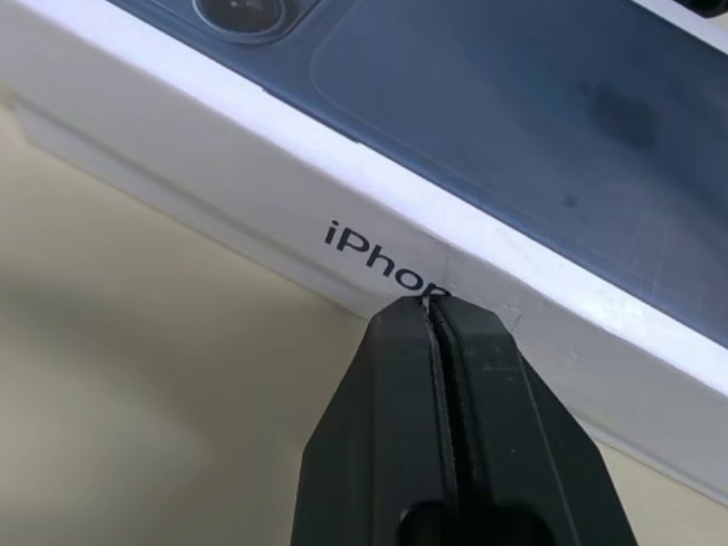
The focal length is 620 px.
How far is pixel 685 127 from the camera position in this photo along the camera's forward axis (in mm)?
112

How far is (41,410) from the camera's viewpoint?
97 millimetres

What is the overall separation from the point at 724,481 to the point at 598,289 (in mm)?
48

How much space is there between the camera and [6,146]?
0.120m

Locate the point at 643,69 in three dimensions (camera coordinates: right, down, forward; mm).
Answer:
(55, -40, 117)

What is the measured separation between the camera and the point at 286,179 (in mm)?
90

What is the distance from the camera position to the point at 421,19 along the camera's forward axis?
0.344 feet

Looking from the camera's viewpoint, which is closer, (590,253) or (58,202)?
(590,253)

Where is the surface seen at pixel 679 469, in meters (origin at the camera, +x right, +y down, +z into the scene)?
(0.057, 0.036, 0.110)

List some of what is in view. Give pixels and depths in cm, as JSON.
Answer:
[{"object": "box", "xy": [69, 137], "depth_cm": 11.2}]

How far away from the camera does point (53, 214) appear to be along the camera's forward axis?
11.5 cm

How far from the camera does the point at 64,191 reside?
0.118 meters

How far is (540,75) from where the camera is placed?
0.107 m

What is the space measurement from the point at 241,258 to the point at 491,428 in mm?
70

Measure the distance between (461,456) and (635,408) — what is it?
0.049 m

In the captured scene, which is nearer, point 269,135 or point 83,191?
point 269,135

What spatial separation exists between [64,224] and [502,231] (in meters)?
0.081
